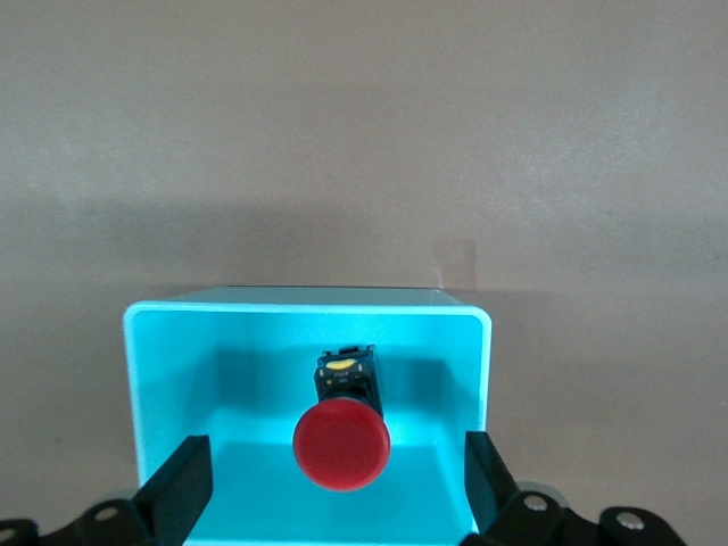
(1) fingers to the red button at (340,441) how far
Solution: 4 mm
